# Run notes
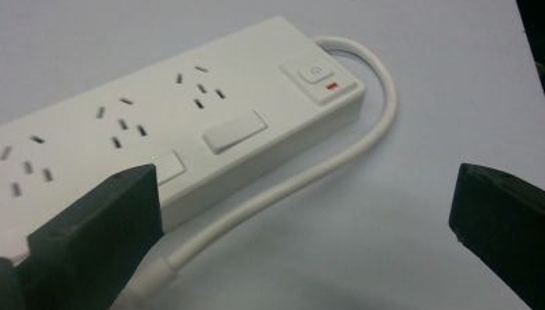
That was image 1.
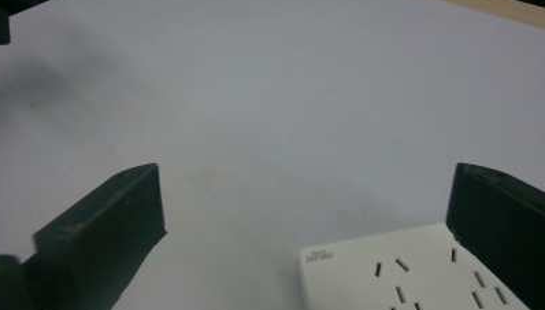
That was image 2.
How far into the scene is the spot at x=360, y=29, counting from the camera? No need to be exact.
34 cm
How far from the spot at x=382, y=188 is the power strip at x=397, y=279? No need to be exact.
7 cm
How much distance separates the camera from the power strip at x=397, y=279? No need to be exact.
16 cm
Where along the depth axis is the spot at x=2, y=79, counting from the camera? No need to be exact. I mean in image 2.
33 cm
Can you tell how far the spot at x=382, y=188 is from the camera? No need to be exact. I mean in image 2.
22 cm
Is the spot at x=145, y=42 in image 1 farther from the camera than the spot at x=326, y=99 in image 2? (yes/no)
no
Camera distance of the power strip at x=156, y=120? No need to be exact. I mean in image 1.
15 cm
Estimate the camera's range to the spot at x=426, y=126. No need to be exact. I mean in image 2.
25 cm
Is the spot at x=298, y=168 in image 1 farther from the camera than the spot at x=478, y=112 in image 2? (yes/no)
no
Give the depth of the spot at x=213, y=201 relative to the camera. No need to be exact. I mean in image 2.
22 cm
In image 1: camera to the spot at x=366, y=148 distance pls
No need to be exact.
16 cm
